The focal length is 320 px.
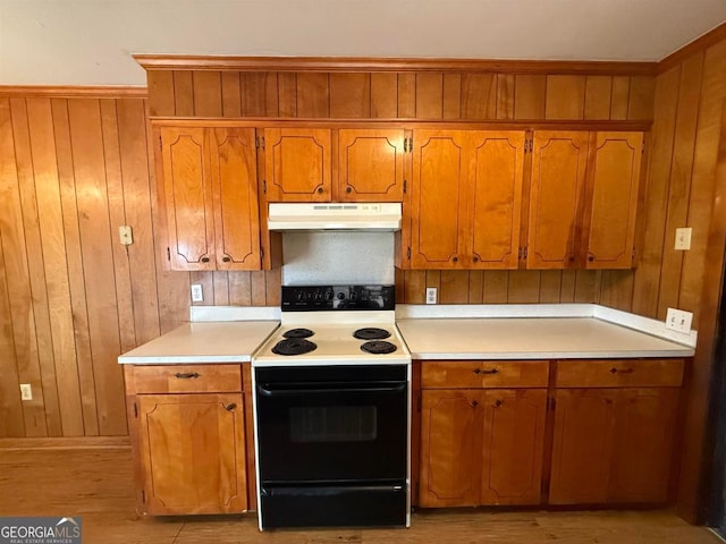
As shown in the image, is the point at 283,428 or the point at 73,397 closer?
the point at 283,428

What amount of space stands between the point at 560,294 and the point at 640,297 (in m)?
0.43

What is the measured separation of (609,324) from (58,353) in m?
3.83

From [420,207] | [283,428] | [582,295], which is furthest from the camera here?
[582,295]

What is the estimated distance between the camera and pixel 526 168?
6.33 ft

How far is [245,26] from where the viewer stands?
157 cm

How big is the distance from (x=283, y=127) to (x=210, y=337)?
1302 millimetres

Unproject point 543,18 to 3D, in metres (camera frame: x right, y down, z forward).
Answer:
(0.84, -1.18, 1.51)

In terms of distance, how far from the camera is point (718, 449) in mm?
1657

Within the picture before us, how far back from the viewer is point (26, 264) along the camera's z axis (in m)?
2.26

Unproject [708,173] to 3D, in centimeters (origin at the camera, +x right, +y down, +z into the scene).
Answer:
(175, -50, 164)

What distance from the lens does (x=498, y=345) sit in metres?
1.77

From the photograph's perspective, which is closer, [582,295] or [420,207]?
[420,207]

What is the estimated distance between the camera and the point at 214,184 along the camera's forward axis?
189cm

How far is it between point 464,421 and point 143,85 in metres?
2.87

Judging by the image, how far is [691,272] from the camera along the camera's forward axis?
1705 mm

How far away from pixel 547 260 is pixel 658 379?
0.82 metres

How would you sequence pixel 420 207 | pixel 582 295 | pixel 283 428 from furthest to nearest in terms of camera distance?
pixel 582 295 → pixel 420 207 → pixel 283 428

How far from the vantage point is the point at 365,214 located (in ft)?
6.20

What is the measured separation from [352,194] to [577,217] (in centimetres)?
137

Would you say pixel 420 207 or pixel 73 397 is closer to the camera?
pixel 420 207

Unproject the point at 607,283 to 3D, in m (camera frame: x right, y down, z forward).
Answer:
(1.69, 0.08, 2.23)

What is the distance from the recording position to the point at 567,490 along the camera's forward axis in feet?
5.79
